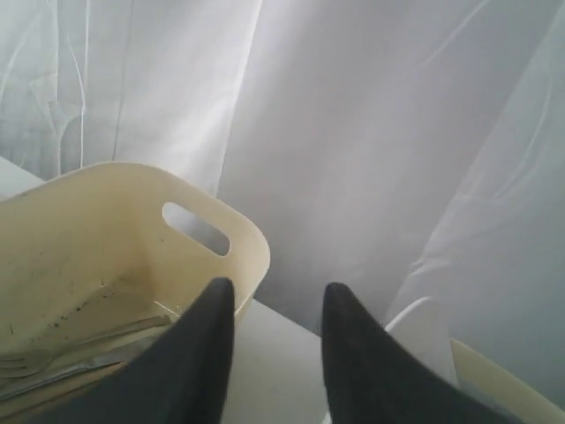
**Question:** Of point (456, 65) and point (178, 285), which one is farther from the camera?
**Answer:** Point (178, 285).

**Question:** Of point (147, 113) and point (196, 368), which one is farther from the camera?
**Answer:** Point (147, 113).

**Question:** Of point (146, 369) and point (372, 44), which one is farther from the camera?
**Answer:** Point (372, 44).

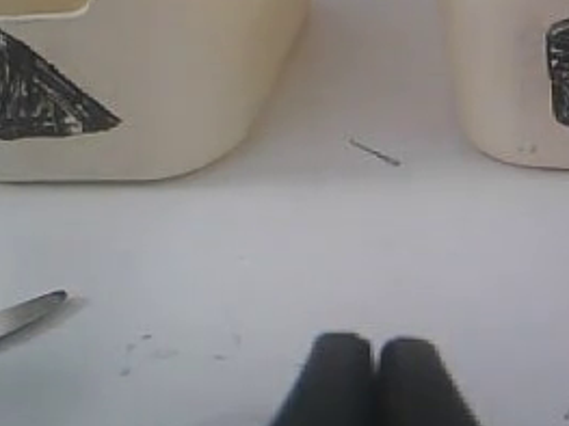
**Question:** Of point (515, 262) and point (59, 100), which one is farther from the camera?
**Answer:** Point (59, 100).

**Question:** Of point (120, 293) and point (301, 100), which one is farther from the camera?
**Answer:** Point (301, 100).

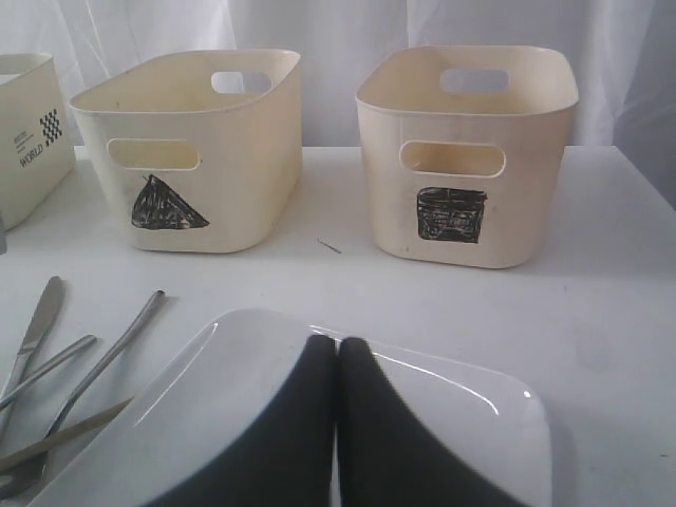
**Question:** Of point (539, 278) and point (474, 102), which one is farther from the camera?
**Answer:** Point (474, 102).

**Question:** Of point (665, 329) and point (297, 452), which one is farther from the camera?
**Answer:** Point (665, 329).

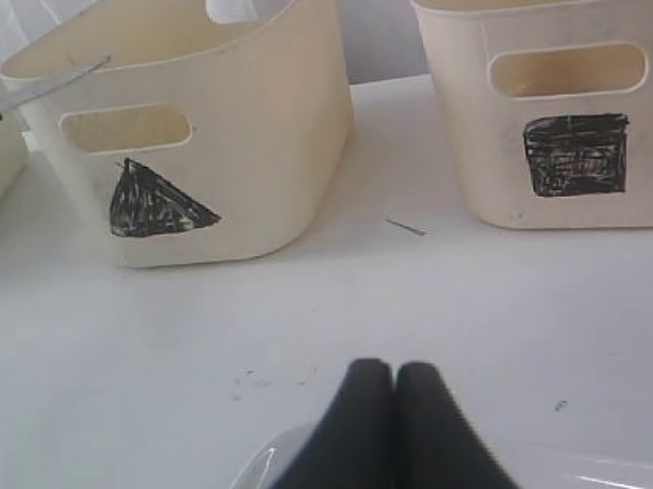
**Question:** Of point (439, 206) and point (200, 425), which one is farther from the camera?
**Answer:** Point (439, 206).

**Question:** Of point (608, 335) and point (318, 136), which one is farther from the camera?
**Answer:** Point (318, 136).

